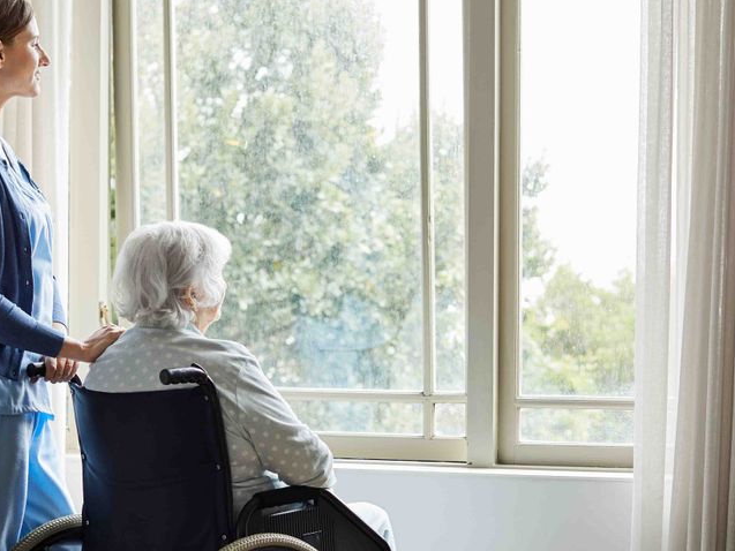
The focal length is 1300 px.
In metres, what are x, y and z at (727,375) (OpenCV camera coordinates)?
(0.83, 0.23, 2.97)

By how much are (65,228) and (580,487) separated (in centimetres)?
153

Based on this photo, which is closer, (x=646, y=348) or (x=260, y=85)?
(x=646, y=348)

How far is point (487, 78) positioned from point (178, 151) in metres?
0.90

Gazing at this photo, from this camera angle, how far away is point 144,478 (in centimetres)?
248

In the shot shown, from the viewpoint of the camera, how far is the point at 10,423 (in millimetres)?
2727

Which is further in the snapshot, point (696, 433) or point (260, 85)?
point (260, 85)

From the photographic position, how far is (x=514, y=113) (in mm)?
3401

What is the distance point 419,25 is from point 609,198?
0.68 m

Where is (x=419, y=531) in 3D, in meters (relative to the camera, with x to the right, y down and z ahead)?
(0.13, 0.66, 3.31)

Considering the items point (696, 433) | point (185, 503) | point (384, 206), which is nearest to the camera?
point (185, 503)

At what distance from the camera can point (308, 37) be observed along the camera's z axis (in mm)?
3571

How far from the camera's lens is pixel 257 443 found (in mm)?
2536

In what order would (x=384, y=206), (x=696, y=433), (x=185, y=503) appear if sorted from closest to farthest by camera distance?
(x=185, y=503), (x=696, y=433), (x=384, y=206)

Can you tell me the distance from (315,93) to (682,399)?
4.28 feet

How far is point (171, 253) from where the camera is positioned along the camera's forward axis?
8.72 ft

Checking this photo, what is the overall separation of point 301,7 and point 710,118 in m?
1.18

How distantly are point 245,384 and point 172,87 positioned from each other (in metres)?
1.37

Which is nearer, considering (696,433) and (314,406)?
(696,433)

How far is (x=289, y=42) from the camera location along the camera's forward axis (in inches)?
141

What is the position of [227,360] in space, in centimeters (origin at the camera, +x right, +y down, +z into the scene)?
(-28, 17, 257)

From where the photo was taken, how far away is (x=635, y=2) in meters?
3.36

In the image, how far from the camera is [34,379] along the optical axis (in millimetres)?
2777
